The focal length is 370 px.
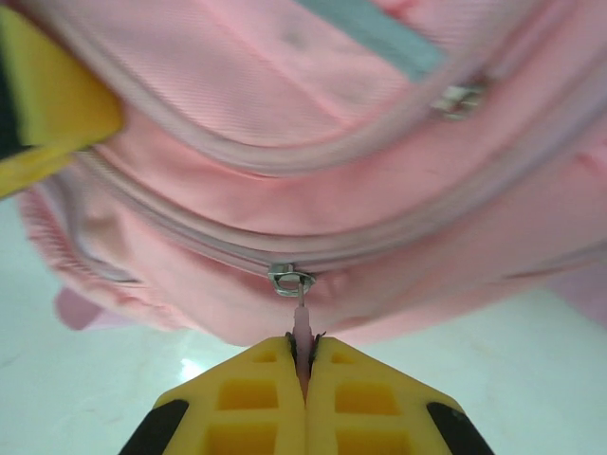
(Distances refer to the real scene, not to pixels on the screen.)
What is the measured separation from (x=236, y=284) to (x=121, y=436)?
0.550 feet

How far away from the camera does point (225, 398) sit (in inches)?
2.65

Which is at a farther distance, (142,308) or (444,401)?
(142,308)

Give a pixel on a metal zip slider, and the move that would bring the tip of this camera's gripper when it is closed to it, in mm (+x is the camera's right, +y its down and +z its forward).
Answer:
[289, 278], offset (-5, -18, 24)

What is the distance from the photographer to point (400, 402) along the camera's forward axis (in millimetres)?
63

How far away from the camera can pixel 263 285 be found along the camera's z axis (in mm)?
123

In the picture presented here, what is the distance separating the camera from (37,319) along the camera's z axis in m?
0.240

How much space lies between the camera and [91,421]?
0.226 meters

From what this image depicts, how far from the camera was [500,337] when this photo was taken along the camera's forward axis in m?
0.190

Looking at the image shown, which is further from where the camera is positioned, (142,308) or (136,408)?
(136,408)

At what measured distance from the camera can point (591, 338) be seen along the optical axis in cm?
18.2

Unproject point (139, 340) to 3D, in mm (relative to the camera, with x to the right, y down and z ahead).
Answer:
(-98, 70, 226)

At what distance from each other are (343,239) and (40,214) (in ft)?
0.431

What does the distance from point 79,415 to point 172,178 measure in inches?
7.79

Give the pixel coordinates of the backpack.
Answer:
(313,180)

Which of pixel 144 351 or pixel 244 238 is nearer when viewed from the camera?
pixel 244 238

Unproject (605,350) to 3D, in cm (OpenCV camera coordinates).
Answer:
(14.9, 6.1, 18.0)

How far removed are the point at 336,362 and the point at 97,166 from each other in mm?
100

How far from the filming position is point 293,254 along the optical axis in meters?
0.114
